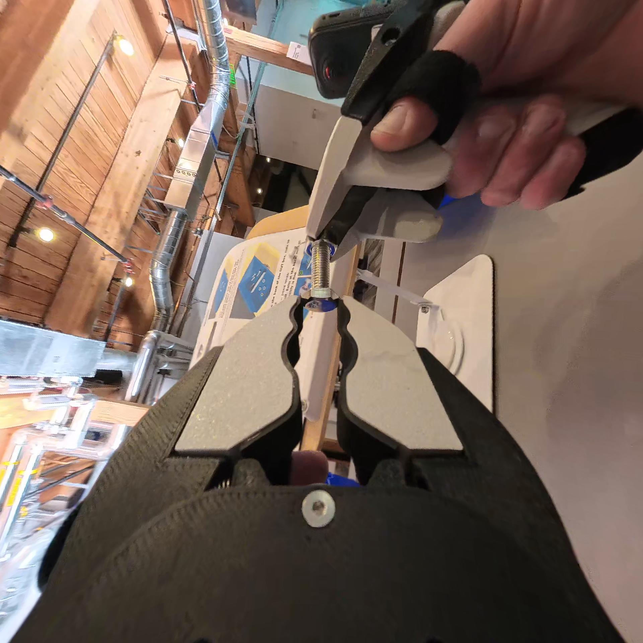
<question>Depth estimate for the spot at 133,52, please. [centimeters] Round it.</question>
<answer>279</answer>
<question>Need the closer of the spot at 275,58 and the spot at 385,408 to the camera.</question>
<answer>spot at 385,408</answer>
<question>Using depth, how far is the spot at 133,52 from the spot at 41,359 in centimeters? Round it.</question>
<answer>319</answer>
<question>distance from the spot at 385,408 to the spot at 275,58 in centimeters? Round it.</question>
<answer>520</answer>
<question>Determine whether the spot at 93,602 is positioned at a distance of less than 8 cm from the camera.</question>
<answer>yes</answer>
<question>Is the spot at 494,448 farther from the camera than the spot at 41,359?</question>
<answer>no</answer>
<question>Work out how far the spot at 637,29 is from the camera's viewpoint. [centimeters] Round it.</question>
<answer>10</answer>
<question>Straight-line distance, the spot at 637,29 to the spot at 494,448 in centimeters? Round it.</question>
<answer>17</answer>
